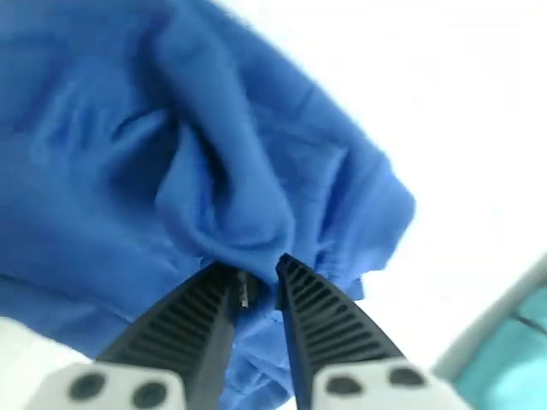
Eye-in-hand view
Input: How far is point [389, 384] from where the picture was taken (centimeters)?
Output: about 7 cm
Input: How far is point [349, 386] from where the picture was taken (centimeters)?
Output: about 7 cm
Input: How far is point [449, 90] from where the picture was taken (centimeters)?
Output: about 17 cm
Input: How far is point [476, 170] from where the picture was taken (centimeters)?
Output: about 18 cm
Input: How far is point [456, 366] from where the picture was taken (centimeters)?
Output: about 19 cm
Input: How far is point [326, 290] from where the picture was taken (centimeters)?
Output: about 11 cm
